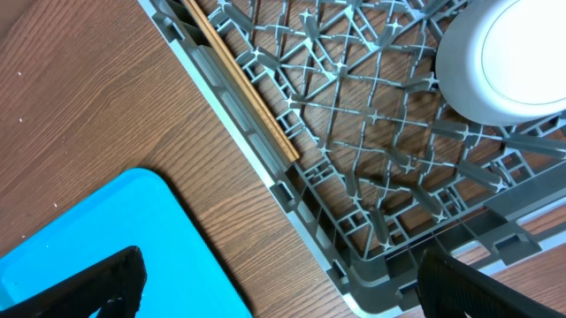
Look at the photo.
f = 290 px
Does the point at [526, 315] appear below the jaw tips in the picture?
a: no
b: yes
b
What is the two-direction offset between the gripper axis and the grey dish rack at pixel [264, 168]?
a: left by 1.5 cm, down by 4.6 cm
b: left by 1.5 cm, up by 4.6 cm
a
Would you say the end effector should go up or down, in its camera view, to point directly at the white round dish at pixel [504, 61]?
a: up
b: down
a
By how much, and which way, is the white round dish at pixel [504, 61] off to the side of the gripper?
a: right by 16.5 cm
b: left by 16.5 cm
a
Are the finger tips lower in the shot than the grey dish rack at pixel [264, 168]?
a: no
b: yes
b
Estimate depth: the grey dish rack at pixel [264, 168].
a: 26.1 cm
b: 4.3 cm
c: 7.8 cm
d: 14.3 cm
a
